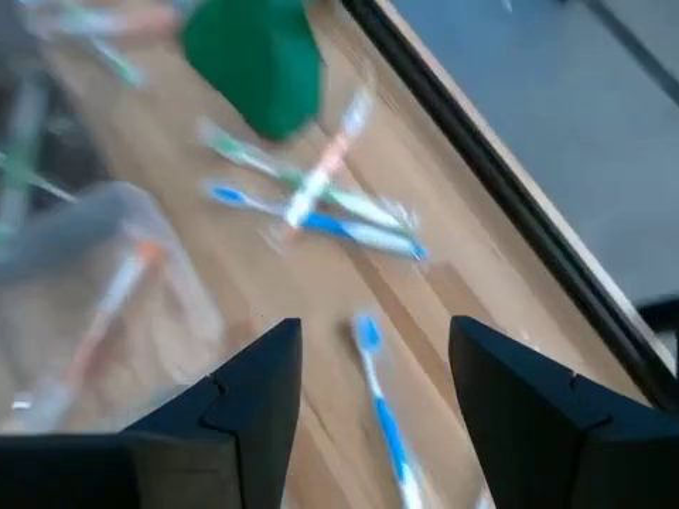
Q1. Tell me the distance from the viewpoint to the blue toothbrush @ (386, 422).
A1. It's roughly 33.9 centimetres from the lens.

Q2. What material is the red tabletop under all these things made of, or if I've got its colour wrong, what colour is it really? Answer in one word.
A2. Brown

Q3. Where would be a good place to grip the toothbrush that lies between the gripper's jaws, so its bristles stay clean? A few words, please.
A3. By its handle

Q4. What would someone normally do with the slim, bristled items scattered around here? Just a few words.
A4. Brush their teeth

